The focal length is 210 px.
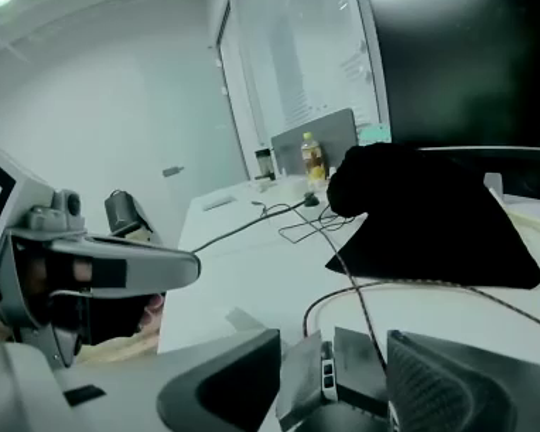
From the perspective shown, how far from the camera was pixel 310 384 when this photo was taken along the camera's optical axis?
93mm

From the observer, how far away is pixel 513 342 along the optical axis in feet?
0.235

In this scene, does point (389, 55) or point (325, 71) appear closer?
point (389, 55)

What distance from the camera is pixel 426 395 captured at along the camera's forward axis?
4.7 cm

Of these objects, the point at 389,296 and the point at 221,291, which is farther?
the point at 221,291

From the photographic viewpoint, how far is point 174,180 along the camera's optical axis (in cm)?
239.6

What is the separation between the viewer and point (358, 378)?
8.9 cm

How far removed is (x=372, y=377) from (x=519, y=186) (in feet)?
1.372

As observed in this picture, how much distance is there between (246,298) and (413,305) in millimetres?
184

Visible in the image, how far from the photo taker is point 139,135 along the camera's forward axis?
2.248m

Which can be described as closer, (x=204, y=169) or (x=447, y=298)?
(x=447, y=298)

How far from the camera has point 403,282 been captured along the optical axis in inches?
7.15

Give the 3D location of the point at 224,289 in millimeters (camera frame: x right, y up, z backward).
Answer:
(-64, -97, -285)

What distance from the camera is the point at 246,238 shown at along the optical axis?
0.450 metres

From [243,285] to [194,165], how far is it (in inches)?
93.70

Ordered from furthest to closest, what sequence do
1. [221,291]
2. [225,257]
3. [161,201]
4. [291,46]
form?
[161,201] > [291,46] > [225,257] > [221,291]

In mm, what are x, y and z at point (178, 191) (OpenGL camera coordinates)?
(-1023, 270, -2425)

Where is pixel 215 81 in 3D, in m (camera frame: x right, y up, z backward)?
(-0.686, 1.534, -2.340)

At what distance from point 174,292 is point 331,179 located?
12.15 inches

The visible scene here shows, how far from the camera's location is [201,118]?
2.368 meters

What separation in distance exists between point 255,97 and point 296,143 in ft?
2.600

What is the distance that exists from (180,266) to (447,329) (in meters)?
0.210

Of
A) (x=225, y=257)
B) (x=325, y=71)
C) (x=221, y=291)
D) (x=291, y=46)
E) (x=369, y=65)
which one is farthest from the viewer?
(x=291, y=46)
